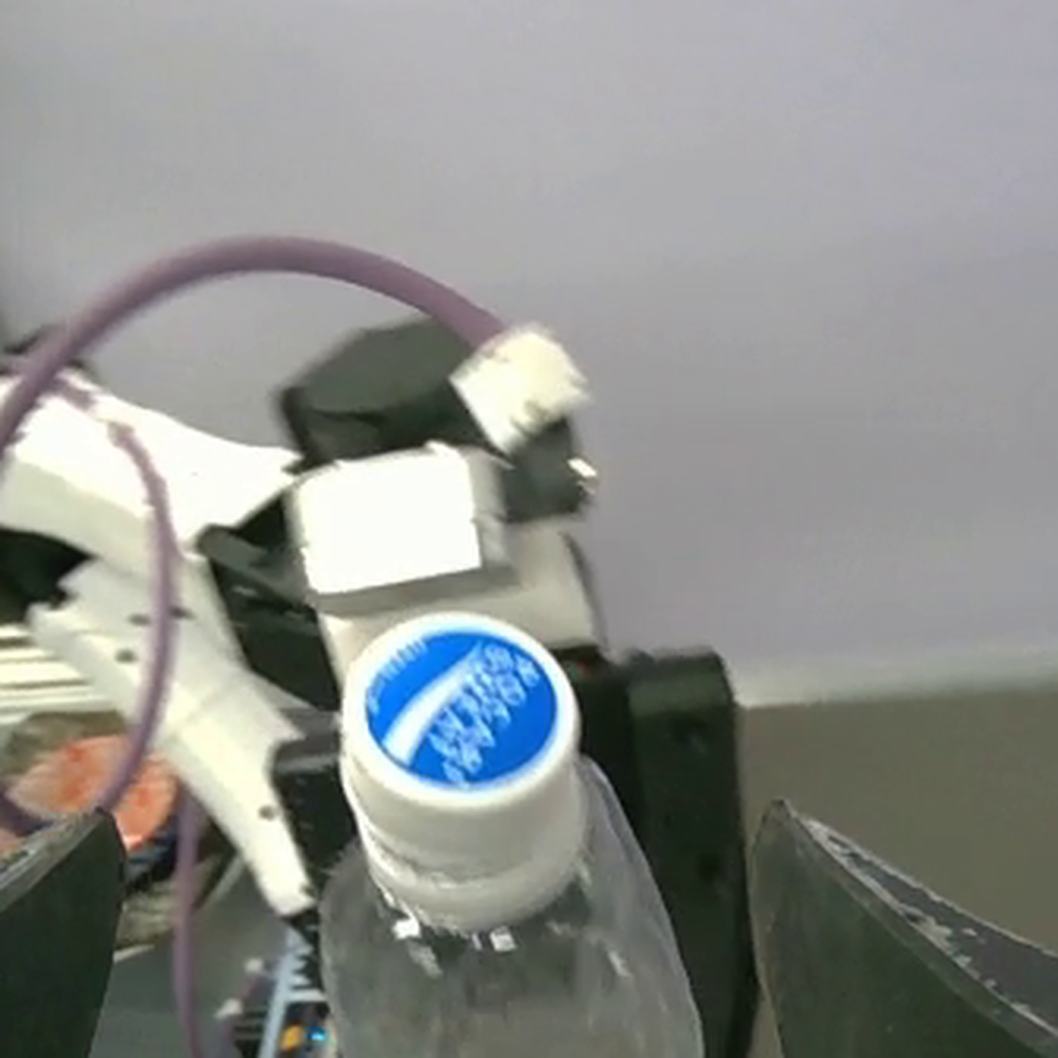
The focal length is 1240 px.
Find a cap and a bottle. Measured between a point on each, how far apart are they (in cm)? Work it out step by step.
Cap: pixel (458, 706), depth: about 15.1 cm
Bottle: pixel (508, 990), depth: about 18.1 cm
Offset in the image plane: about 4.3 cm
Depth offset = 18.1 - 15.1 = 3.0 cm
Total distance = sqrt(offset in the image plane^2 + depth offset^2) = sqrt(4.3^2 + 3.0^2) = 5.2 cm
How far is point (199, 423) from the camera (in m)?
0.818
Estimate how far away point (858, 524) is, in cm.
82.3
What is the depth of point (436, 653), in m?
0.155
